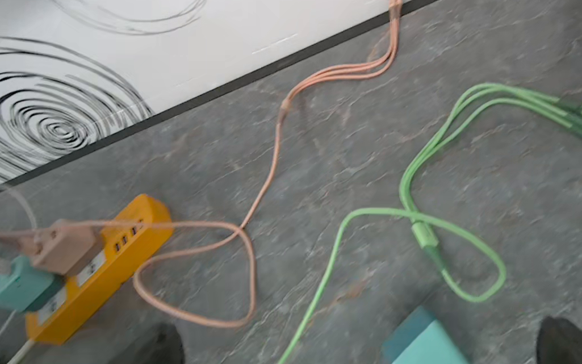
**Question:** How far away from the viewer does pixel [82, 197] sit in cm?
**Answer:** 57.3

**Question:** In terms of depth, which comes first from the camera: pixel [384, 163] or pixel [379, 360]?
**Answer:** pixel [379, 360]

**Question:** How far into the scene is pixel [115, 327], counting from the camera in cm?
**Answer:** 44.3

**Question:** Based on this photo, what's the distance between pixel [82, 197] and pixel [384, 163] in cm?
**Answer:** 42.2

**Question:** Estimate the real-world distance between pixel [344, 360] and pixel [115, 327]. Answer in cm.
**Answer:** 25.1

